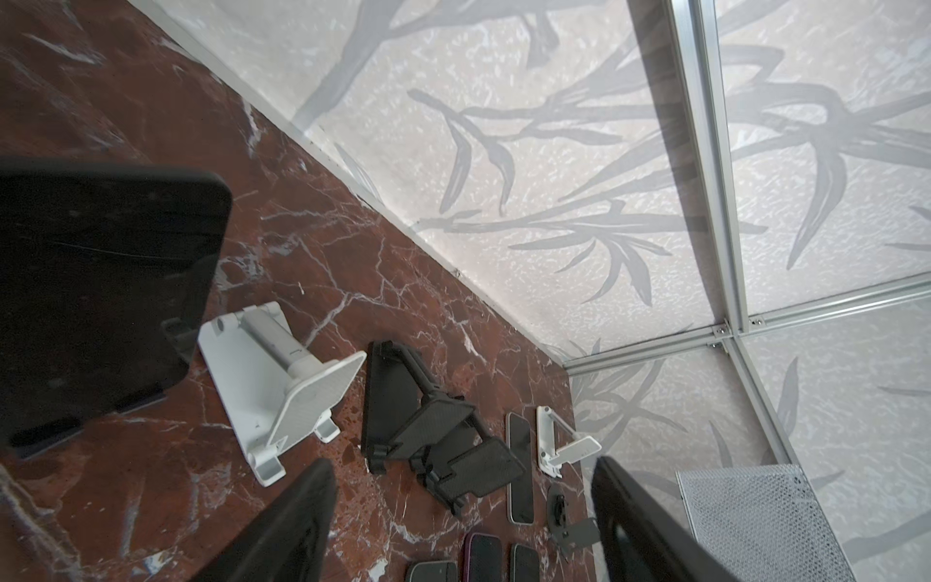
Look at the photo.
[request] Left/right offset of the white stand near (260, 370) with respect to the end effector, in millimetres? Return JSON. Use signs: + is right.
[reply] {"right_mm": -156}
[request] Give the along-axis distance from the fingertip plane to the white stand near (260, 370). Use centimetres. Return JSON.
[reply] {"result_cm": 14.2}
